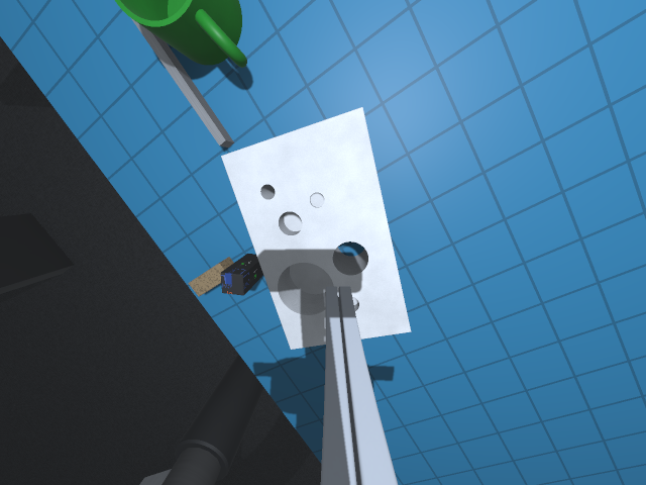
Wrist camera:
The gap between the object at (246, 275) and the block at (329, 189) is 16mm.
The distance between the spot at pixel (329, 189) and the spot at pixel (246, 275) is 114mm.
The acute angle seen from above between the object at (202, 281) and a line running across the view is 33 deg.
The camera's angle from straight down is 17 deg.
